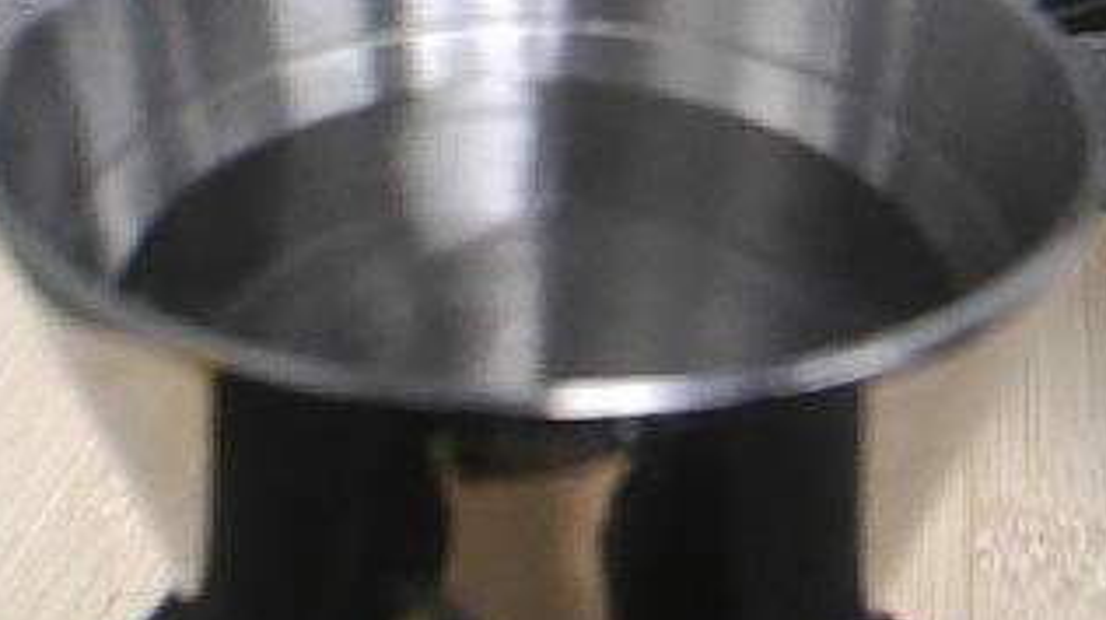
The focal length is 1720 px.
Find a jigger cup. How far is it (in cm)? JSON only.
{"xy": [537, 257], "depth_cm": 10.1}
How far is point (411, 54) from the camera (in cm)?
10.5
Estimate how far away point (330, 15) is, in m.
0.103
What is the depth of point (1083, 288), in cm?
29.0
